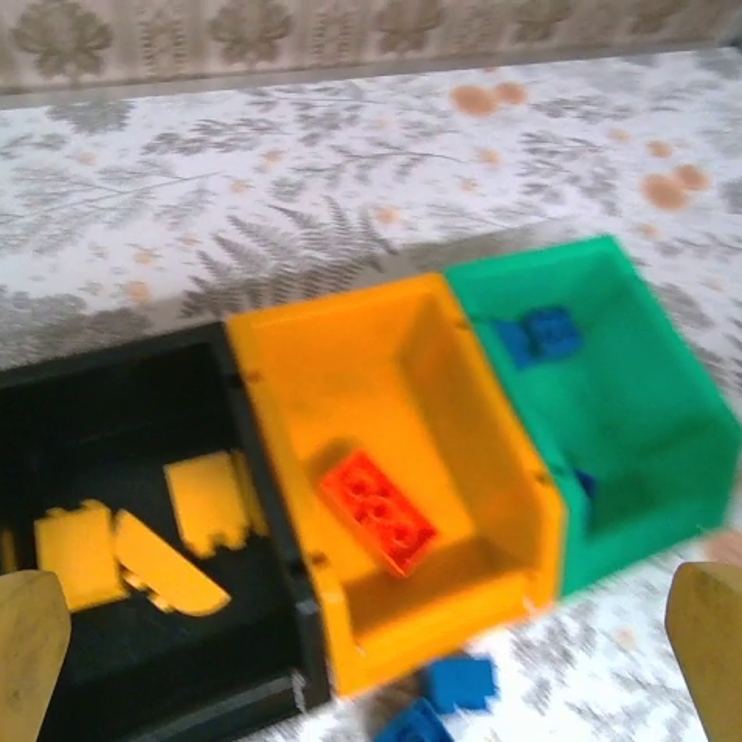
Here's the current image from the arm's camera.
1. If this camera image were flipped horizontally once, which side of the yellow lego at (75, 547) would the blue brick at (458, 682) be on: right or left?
left
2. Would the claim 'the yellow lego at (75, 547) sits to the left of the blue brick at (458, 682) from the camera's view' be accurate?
yes
